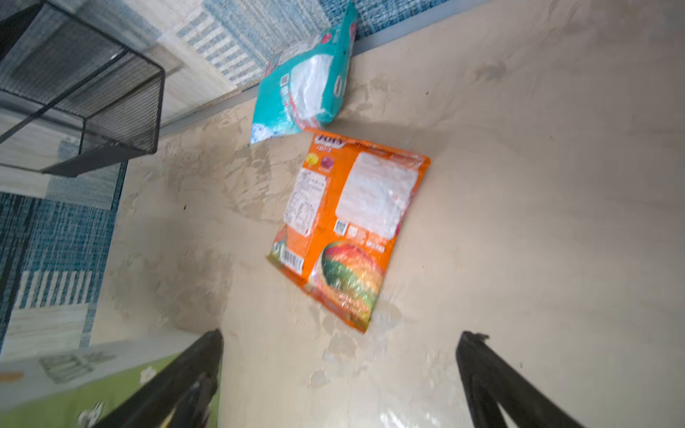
**Question:** Which direction and how far sideways to align the fingertips with the teal packet near column 307, row 92 (mm)?
**Answer:** left 37

**Question:** Find an orange packet. Give the pixel, then the depth in mm.
**Answer:** column 351, row 229, 220 mm

